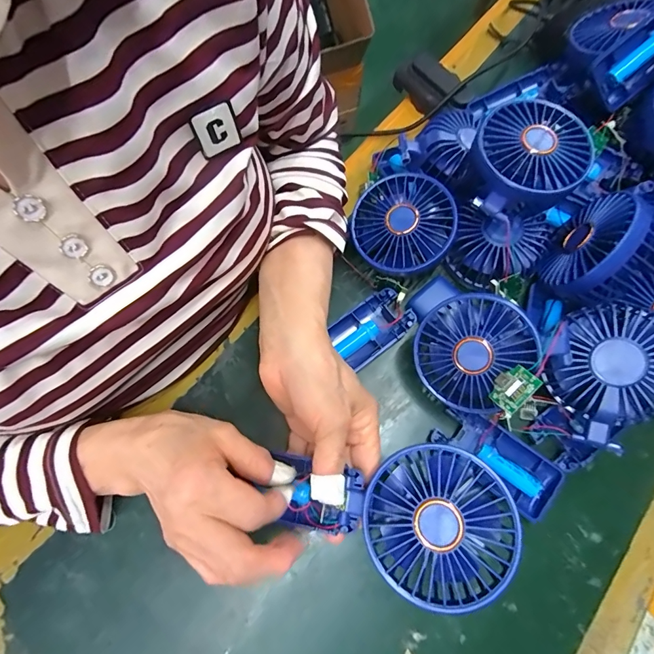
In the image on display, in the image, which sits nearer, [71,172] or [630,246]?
[71,172]

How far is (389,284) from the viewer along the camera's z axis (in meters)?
0.341

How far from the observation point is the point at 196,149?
0.685ft

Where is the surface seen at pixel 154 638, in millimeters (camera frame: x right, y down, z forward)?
(-119, 215, 269)

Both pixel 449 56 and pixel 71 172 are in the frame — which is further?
pixel 449 56

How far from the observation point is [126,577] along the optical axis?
0.927ft

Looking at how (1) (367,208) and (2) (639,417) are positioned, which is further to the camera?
(1) (367,208)

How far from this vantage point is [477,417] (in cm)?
30.4

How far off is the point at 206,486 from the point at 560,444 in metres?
0.260

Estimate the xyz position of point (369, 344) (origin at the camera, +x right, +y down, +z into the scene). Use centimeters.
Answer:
(3.7, 1.5, 33.5)

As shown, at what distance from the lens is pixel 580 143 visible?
300 millimetres

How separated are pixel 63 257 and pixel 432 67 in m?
0.416

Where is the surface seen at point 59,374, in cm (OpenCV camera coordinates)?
(-15.1, 2.7, 22.0)

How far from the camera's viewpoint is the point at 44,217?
0.177 metres

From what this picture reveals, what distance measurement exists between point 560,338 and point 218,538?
253 millimetres

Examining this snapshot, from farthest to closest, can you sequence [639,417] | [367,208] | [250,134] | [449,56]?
[449,56], [367,208], [639,417], [250,134]

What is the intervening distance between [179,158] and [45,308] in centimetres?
10.2

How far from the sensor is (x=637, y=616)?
0.265m

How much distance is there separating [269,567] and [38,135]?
233 mm

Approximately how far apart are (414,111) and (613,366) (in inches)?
13.04

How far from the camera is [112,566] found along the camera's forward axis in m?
0.285

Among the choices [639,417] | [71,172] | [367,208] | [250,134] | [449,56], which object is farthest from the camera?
[449,56]

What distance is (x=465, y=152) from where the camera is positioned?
0.344m
